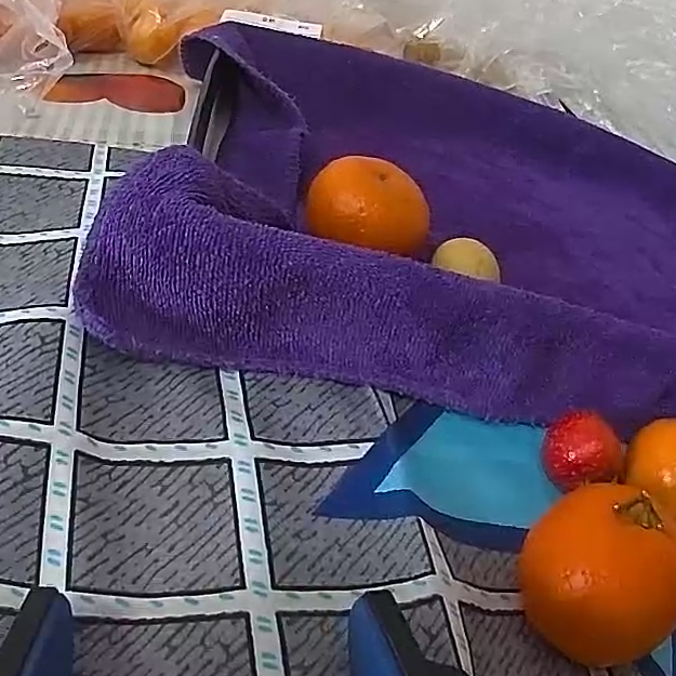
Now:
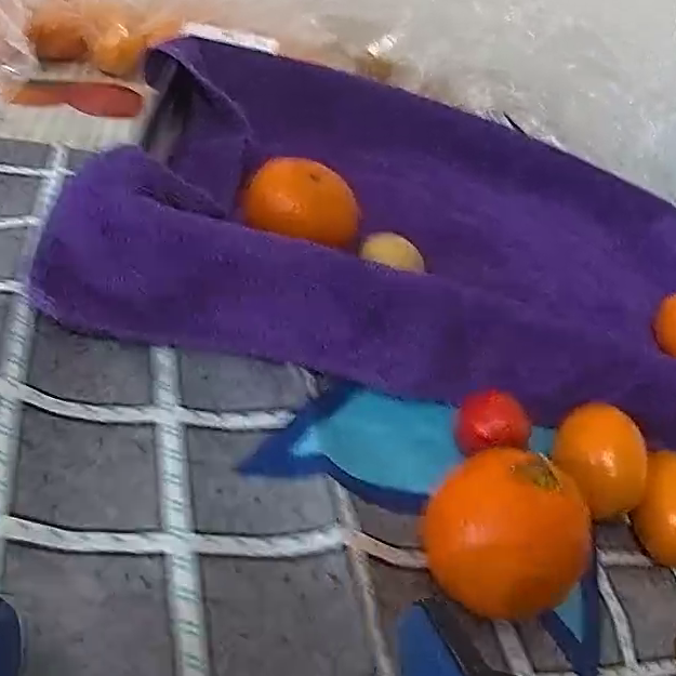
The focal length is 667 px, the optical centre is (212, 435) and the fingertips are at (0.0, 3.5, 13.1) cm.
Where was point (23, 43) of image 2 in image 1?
[53, 35]
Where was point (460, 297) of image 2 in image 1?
[541, 309]
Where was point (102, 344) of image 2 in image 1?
[161, 370]
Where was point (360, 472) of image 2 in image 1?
[447, 506]
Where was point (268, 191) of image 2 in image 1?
[333, 194]
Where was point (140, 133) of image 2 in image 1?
[187, 129]
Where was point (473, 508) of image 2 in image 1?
[572, 548]
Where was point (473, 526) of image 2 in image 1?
[573, 568]
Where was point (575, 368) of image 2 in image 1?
[656, 380]
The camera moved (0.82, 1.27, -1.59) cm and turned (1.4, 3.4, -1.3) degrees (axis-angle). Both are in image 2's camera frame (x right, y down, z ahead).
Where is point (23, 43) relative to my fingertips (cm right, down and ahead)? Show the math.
Same point in image 1: (53, 35)
Lens distortion: too large to triangulate
Estimated depth ≈ 22.3 cm
Right of the camera ≈ -7.5 cm
Down from the camera ≈ -15.5 cm
From the fingertips = (right, down, depth) - fingertips = (-7.5, -15.5, 22.3) - (0.0, 3.5, 13.1) = (-7.5, -19.0, 9.2) cm
Between the fingers? no
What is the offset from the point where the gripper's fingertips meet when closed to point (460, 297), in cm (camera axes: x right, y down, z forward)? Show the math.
Same point in image 1: (541, 309)
Lens distortion: large, but it has little effect on this depth
Without the rotation = (541, 309) rotated by (-1.4, -3.4, 1.3) degrees = (494, 336)
Disparity in y = 336 - 297 = 39 px
Pixels from centre = 336 - 435 = -99 px
Depth = (focal length × move down - pixels from centre × move ahead) / disparity = (667 × 1.27 - (-99) × (-1.59)) / 39 = (847.09 - 157.41) / 39 = 689.68 / 39 = 17.7 cm
Right of the camera ≈ 7.0 cm
Down from the camera ≈ -3.9 cm
From the fingertips = (right, down, depth) - fingertips = (7.0, -3.9, 17.7) - (0.0, 3.5, 13.1) = (7.0, -7.4, 4.6) cm
Between the fingers? no
